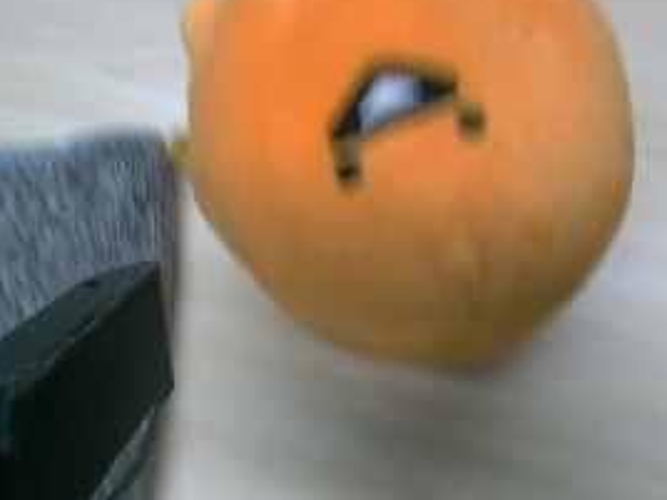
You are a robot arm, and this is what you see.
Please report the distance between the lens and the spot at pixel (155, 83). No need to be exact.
It's about 27 centimeters away.

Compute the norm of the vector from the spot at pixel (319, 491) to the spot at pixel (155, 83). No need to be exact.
I get 20 centimeters.

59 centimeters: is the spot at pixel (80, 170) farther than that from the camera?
No.

